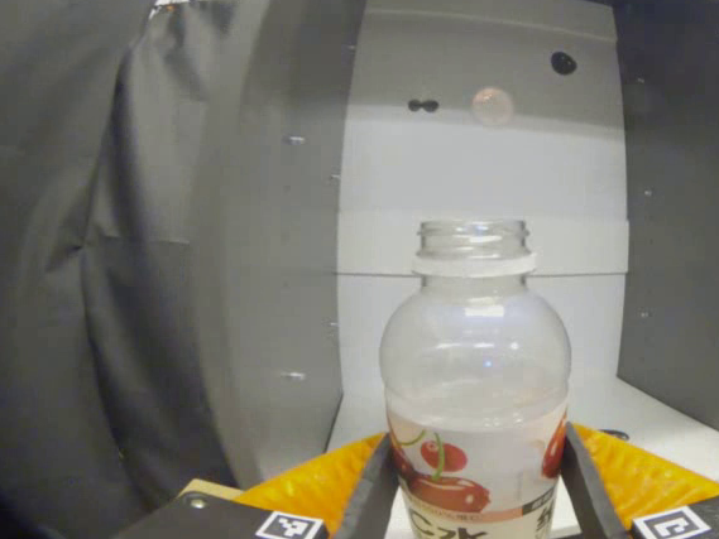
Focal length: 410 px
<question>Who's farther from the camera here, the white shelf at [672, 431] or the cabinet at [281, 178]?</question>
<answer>The white shelf.</answer>
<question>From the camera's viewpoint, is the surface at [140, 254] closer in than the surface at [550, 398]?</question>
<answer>No.</answer>
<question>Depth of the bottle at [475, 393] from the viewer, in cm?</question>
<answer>About 9.9cm.</answer>
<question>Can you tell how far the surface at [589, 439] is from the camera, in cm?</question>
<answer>About 11.3cm.</answer>
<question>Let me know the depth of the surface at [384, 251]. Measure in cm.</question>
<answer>About 41.2cm.</answer>
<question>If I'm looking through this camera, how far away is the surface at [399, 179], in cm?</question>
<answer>About 40.5cm.</answer>
